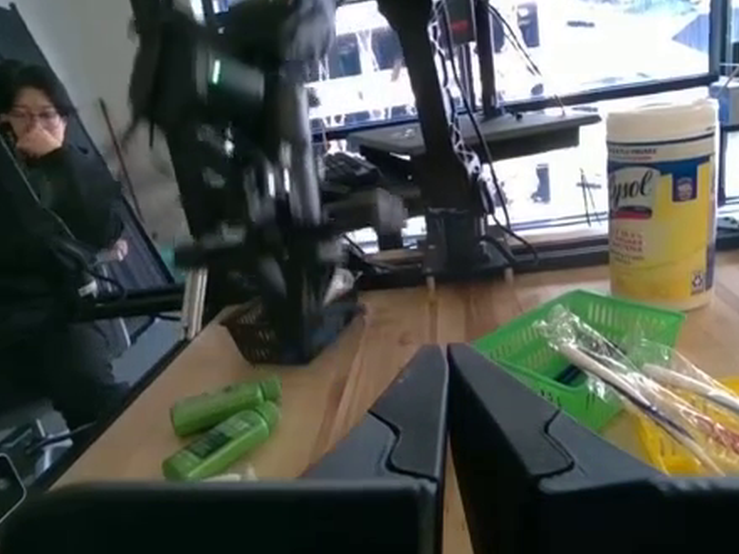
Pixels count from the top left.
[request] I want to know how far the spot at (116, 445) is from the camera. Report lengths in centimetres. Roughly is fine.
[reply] Roughly 50 centimetres from the viewpoint.
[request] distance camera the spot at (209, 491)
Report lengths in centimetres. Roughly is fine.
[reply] The depth is 4 centimetres.
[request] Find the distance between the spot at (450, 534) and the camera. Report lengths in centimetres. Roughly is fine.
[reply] 34 centimetres or so.
